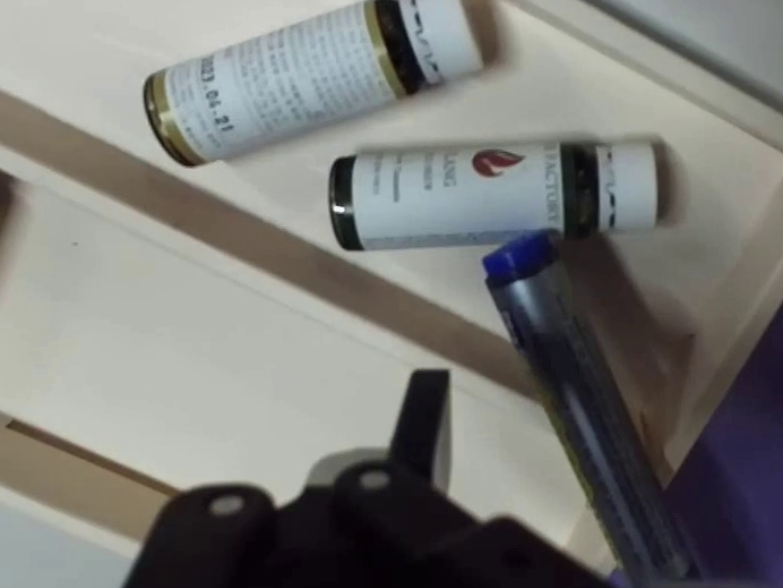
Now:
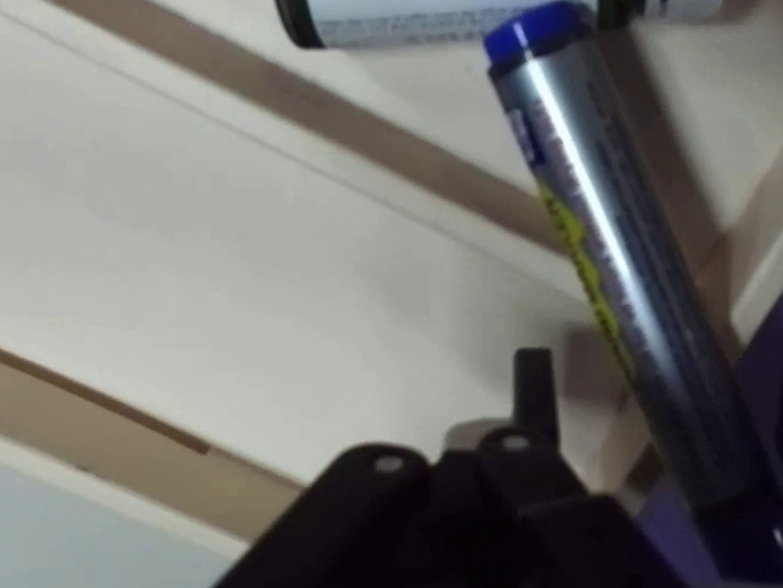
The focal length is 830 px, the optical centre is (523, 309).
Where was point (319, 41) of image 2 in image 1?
[361, 247]
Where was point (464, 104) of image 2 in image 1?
[469, 284]
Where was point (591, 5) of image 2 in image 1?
[559, 230]
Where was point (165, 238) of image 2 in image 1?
[237, 375]
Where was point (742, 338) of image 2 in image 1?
[673, 465]
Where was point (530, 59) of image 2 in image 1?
[515, 279]
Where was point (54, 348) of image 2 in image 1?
[146, 456]
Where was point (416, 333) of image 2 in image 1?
hidden
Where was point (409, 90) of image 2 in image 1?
[426, 271]
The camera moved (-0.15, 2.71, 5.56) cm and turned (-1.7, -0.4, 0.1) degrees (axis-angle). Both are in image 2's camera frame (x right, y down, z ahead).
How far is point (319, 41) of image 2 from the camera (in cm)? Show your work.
In image 1: (361, 247)
Lens distortion: small
Corrected for the turn = (361, 247) rotated by (1.7, 0.4, -0.1) degrees = (366, 223)
Disparity in y = 223 - 41 = 182 px
Pixels from centre = 223 - 309 = -86 px
Depth = (focal length * move down - pixels from centre * move ahead) / disparity = (830 * 2.71 - (-86) * 5.56) / 182 = (2249.3 - (-478.16)) / 182 = 2727.46 / 182 = 15.0 cm
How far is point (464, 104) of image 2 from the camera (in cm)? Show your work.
In image 1: (469, 284)
Lens distortion: small
Corrected for the turn = (469, 284) rotated by (1.7, 0.4, -0.1) degrees = (475, 259)
Disparity in y = 259 - 104 = 155 px
Pixels from centre = 259 - 309 = -50 px
Depth = (focal length * move down - pixels from centre * move ahead) / disparity = (830 * 2.71 - (-50) * 5.56) / 155 = (2249.3 - (-278)) / 155 = 2527.3 / 155 = 16.3 cm
